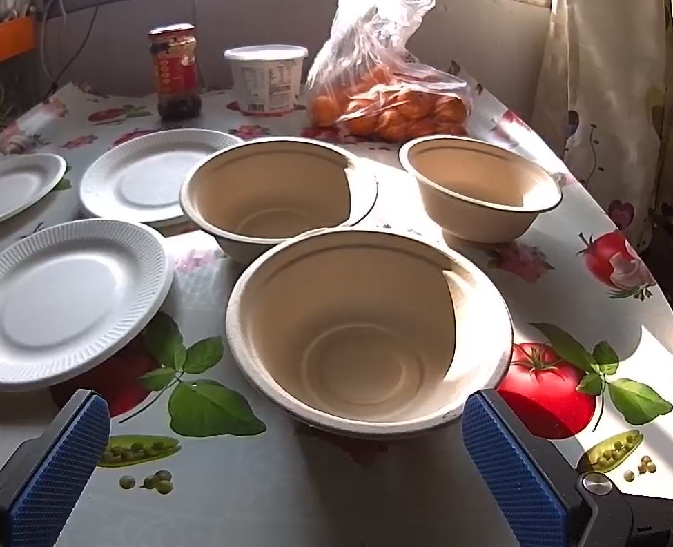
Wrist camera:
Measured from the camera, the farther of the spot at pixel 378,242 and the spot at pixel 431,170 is the spot at pixel 431,170.
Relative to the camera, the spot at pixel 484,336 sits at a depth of 0.196 m.
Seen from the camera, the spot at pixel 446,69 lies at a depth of 0.694 m.
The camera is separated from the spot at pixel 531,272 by 0.296 m.
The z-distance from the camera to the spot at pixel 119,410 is 0.189 m.
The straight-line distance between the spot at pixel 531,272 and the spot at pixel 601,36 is 0.438 m.
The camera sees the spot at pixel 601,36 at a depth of 0.450 m.
